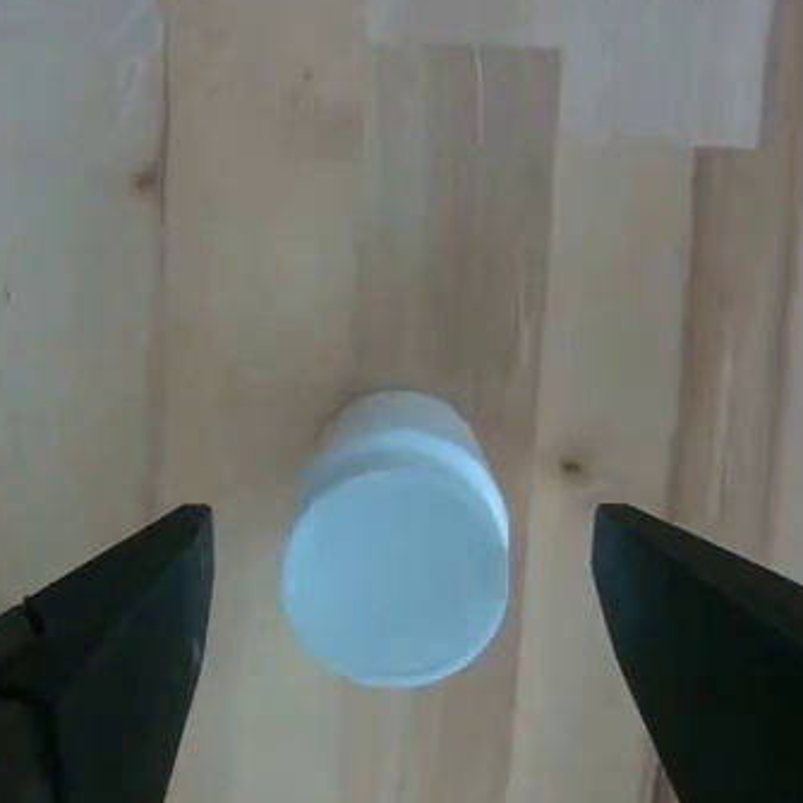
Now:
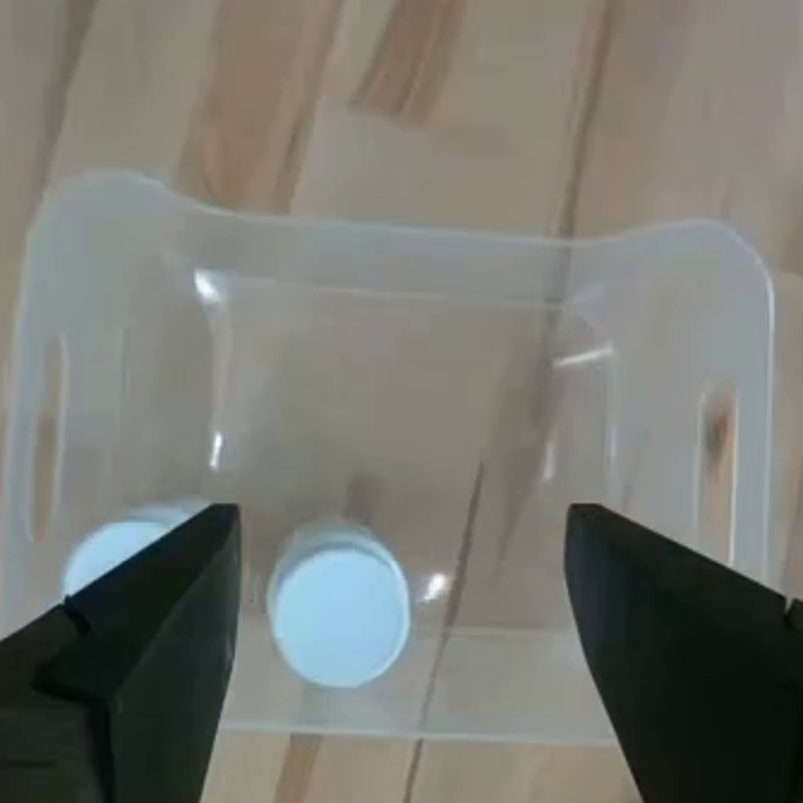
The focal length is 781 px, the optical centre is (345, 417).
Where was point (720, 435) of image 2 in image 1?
out of view
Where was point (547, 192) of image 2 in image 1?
out of view
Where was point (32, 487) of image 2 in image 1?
out of view
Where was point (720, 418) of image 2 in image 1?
out of view
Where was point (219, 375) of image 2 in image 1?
out of view
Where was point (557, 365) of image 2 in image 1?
out of view
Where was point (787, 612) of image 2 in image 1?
on the gripper
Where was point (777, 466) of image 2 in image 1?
out of view
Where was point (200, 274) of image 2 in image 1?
out of view
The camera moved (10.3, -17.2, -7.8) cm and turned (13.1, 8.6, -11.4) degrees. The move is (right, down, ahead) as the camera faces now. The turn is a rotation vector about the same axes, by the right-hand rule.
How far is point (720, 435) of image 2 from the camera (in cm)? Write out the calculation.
In image 1: out of view, so can't triangulate
Estimated depth ≈ 29.1 cm
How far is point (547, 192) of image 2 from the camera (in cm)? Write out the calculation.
In image 1: out of view, so can't triangulate
Estimated depth ≈ 29.2 cm
